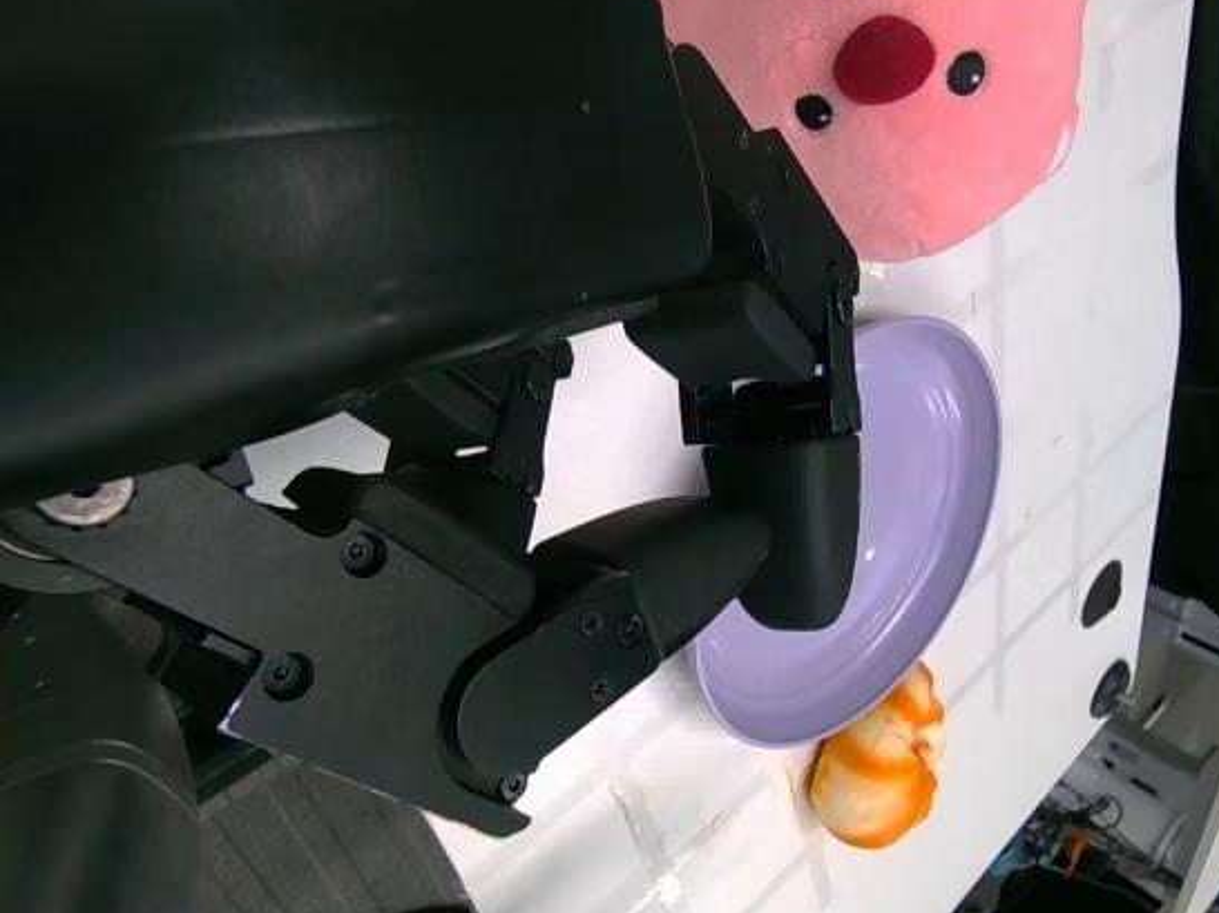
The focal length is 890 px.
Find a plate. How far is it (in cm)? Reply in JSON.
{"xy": [782, 690], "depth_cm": 42.3}
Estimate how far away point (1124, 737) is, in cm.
147.6
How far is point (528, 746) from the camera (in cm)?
10.3
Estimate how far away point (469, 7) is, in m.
0.067
